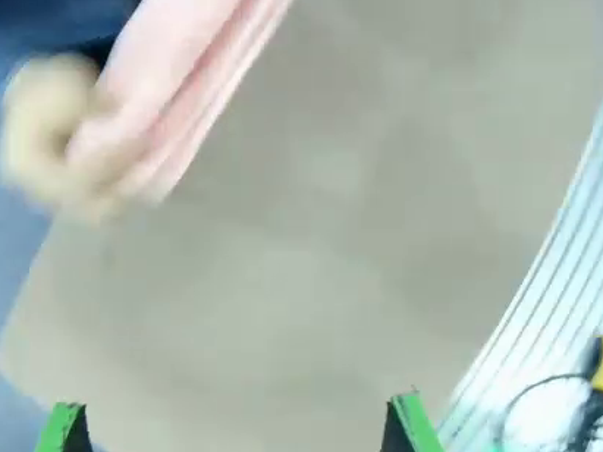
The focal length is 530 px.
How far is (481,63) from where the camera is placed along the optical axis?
26.28 inches

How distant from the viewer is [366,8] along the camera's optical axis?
68.0 centimetres

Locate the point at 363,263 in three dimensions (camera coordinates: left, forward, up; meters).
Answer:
(-0.079, 0.674, -0.047)

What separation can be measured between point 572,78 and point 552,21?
8.6 cm

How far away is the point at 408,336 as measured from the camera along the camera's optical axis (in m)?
0.667

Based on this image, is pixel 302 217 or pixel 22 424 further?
pixel 22 424

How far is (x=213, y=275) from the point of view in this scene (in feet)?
2.254

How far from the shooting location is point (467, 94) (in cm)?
66.8

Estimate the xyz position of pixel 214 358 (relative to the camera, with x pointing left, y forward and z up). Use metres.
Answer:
(0.113, 0.683, -0.176)

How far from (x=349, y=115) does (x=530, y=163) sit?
0.811 feet

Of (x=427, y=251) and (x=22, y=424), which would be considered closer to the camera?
(x=427, y=251)

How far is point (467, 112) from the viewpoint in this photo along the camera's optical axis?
0.668 meters

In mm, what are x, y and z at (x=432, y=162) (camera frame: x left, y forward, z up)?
(-168, 670, 83)

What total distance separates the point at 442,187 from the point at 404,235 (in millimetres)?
80

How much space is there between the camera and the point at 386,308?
67.0 centimetres

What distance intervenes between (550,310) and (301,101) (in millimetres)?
508

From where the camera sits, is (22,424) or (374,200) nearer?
(374,200)

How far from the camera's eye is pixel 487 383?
31.26 inches

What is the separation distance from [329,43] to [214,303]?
0.376 meters

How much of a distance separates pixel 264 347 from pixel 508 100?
459 millimetres

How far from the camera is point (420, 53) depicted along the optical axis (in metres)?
0.674
